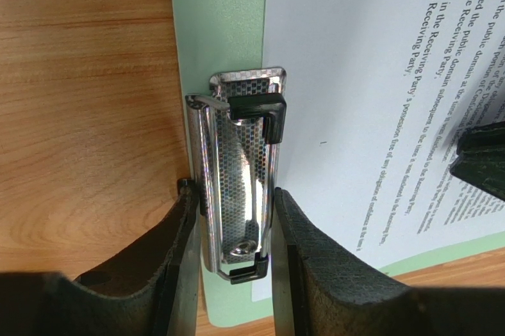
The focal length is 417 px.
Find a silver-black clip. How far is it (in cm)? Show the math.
Position in the image: (243, 172)
Edges: (192, 175), (276, 175)
Size in the image = 276 - 192 = 84 px
Real size ≈ 2.7 cm
Distance from the camera = focal length × real size / size in the image = 417 × 2.7 / 84 = 13.4 cm
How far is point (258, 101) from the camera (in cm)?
11.6
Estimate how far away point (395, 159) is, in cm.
16.9
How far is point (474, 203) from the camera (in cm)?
21.6
